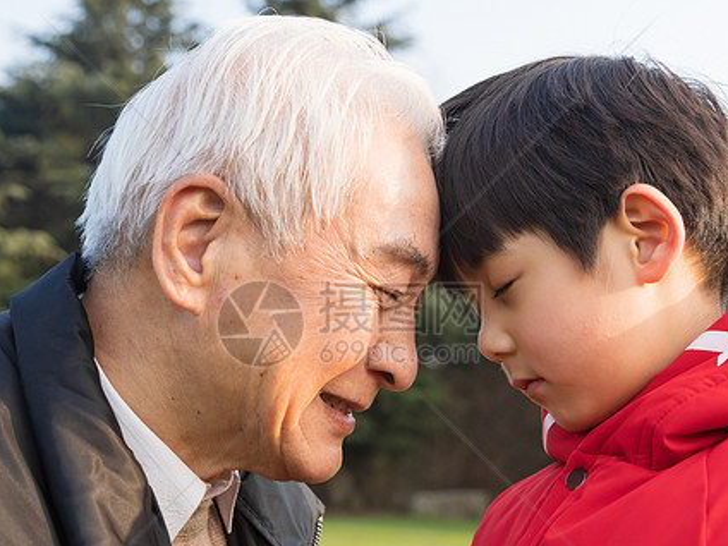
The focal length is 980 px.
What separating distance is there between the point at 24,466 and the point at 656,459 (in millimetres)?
993

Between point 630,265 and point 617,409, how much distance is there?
28 cm

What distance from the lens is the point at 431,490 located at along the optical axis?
20.8 m

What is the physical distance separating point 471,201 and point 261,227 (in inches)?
16.5

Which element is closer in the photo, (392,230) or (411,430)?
(392,230)

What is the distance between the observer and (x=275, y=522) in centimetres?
205

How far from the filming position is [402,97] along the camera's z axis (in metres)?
1.95

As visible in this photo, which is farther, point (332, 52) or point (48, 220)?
point (48, 220)

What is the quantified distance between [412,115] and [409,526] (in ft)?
51.8

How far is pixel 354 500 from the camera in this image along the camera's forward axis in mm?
21292

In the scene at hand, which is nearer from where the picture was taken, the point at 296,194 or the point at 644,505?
the point at 644,505

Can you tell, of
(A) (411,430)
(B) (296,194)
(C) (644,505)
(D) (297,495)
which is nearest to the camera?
(C) (644,505)

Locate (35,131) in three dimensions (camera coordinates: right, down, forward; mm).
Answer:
(-7960, -3417, 23764)

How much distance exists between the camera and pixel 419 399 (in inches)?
834

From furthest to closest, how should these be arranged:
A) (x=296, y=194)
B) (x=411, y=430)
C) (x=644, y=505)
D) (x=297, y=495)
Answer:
1. (x=411, y=430)
2. (x=297, y=495)
3. (x=296, y=194)
4. (x=644, y=505)

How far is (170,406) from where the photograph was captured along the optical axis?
1829 mm

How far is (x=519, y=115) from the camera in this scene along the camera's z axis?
196 cm

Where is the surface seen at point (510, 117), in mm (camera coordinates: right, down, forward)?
(290, -306, 1959)

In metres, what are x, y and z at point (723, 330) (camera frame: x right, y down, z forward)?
(0.60, 0.10, 1.64)

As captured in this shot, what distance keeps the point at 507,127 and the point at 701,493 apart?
32.8 inches

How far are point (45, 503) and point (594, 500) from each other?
874 millimetres

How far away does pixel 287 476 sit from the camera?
6.41 feet

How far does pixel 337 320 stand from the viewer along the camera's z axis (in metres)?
1.85
